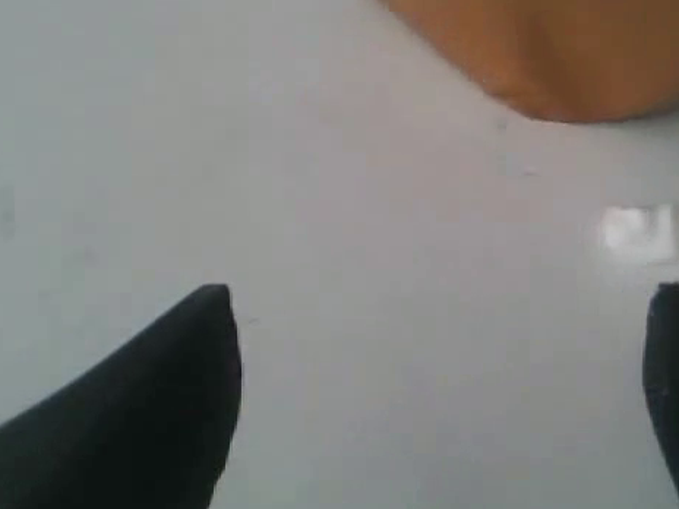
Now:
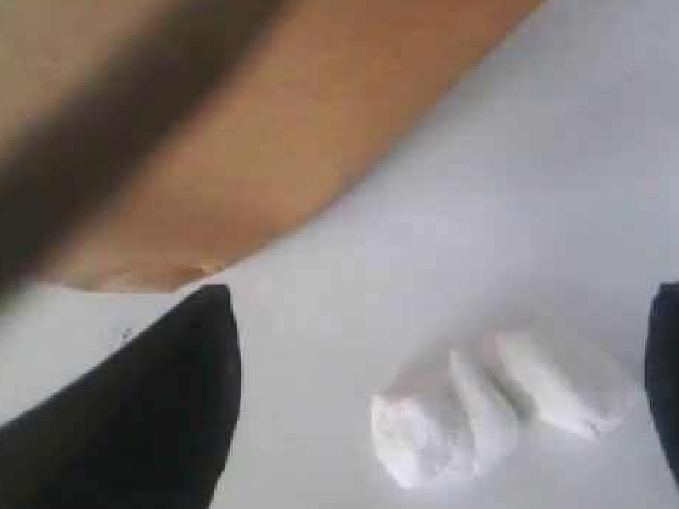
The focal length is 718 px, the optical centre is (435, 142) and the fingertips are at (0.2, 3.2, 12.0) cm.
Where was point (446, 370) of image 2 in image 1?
[656, 211]
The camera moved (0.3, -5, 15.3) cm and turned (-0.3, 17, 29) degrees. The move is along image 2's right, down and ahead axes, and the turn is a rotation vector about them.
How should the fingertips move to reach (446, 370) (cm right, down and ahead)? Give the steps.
Match in image 1: (656, 211)
Lens distortion: small
Corrected for the turn = (656, 211) rotated by (0.3, -17, -29) degrees = (449, 145)
Disparity in y = 145 - 370 = -225 px
Pixels from centre = 145 - 142 = 3 px
Depth = (focal length * move down - pixels from centre * move ahead) / disparity = (718 * (-5) - 3 * 15.3) / (-225) = (-3590 - 45.9) / (-225) = -3635.9 / (-225) = 16.2 cm
Right of the camera = (x - centre x) * depth / focal length = (446 - 435) * 16.2 / 718 = 0.2 cm
Down from the camera = (y - centre y) * depth / focal length = (370 - 142) * 16.2 / 718 = 5.1 cm
From the fingertips = (right, down, depth) - fingertips = (0.2, 5.1, 16.2) - (0.2, 3.2, 12.0) = (0.0, 1.9, 4.2) cm
Between the fingers? no
